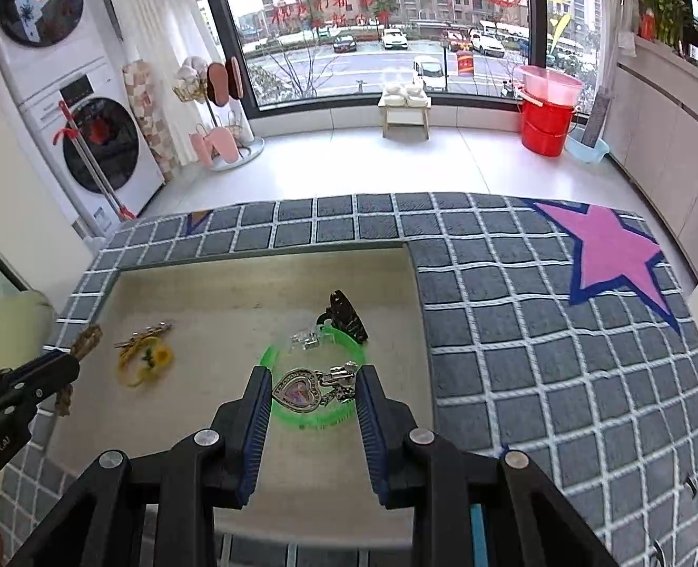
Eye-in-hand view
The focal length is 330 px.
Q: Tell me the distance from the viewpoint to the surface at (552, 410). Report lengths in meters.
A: Along the camera's viewing axis, the surface at (552, 410) is 0.183 m out.
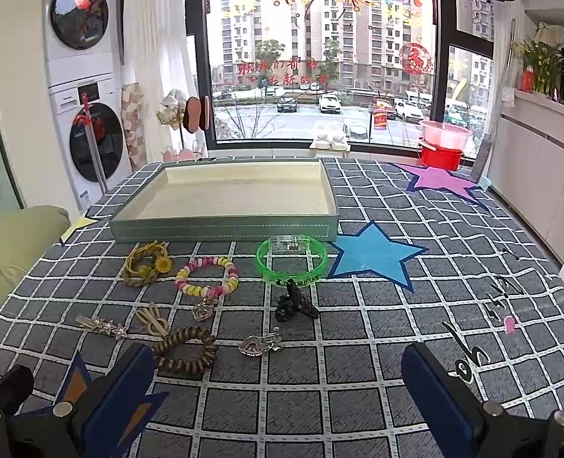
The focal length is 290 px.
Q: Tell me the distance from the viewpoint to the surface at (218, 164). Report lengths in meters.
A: Along the camera's viewing axis, the surface at (218, 164) is 0.507 m out.
